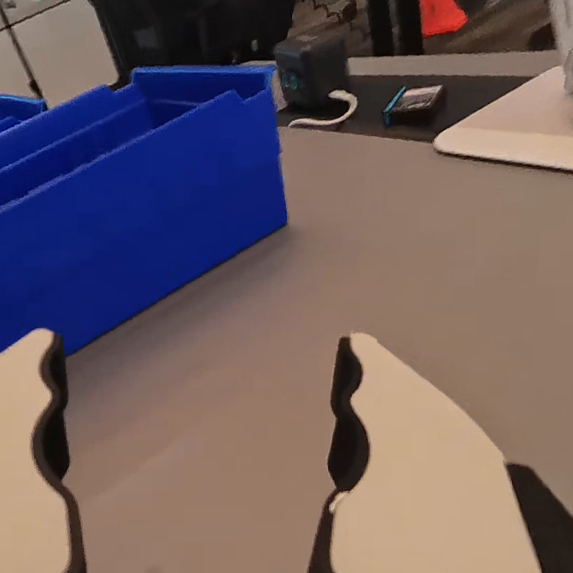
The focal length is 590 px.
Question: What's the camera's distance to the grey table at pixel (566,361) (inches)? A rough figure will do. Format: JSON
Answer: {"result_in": 10}

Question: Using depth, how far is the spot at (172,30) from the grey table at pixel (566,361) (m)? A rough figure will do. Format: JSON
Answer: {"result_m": 2.54}

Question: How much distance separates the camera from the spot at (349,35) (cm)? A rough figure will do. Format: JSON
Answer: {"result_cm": 452}

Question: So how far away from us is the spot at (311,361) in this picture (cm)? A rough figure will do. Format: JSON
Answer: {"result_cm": 30}

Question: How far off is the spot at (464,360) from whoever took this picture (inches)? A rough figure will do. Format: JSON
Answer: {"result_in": 11}

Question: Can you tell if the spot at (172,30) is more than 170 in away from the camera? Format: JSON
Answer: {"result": false}

